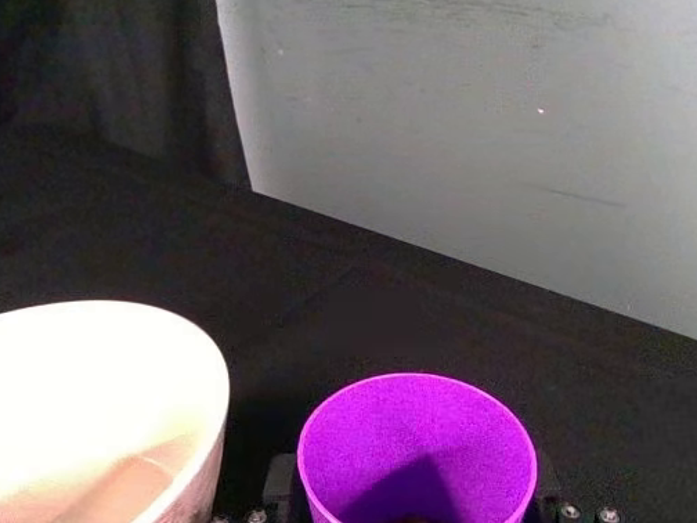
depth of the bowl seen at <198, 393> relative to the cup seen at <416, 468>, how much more roughly 1.7 inches
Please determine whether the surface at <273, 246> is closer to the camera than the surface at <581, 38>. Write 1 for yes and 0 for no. 1
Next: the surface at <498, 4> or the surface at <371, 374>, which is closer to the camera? the surface at <371, 374>
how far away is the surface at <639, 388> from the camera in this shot roughly 11.1 inches
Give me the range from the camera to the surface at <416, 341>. roughly 12.8 inches
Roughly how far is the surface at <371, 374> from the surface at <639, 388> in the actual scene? roughly 5.7 inches
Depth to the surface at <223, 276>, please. roughly 15.6 inches
